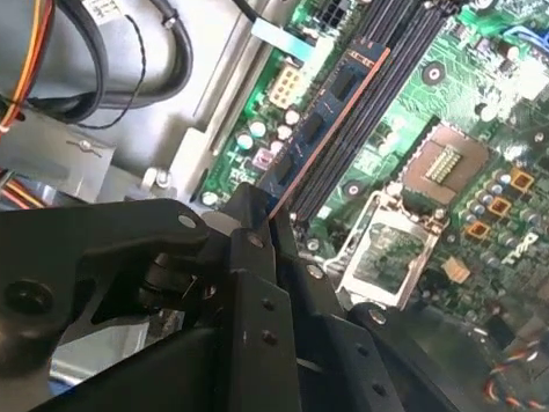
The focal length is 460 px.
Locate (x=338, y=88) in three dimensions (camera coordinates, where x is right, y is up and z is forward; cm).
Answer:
(2.0, 3.6, 14.6)

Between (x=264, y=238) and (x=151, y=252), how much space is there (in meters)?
0.038

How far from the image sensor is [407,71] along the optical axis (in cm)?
24.0

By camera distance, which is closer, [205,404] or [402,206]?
[205,404]

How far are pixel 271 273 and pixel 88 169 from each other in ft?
0.457

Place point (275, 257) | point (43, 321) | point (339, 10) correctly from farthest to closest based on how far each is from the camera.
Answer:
point (339, 10)
point (275, 257)
point (43, 321)

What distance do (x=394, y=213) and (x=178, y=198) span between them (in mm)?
130

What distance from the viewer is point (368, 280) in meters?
0.292

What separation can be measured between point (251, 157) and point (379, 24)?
9.3 cm

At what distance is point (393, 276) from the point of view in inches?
12.05

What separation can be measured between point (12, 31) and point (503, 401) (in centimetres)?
34.8

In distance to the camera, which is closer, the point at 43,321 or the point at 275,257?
the point at 43,321

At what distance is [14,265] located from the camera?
69 millimetres

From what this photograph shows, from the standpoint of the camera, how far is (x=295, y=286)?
0.116 metres

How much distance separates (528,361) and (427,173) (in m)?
0.141

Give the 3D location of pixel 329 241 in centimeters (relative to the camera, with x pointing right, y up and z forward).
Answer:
(3.4, -2.2, 29.1)

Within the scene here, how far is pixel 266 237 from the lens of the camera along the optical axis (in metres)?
0.129

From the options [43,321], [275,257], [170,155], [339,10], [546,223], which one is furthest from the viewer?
[546,223]

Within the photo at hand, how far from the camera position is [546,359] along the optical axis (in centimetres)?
29.0

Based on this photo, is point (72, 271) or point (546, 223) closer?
point (72, 271)

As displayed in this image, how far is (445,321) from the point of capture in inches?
13.16

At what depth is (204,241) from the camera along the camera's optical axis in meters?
0.109

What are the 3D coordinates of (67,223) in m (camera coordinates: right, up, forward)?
(-0.040, -0.003, 0.085)
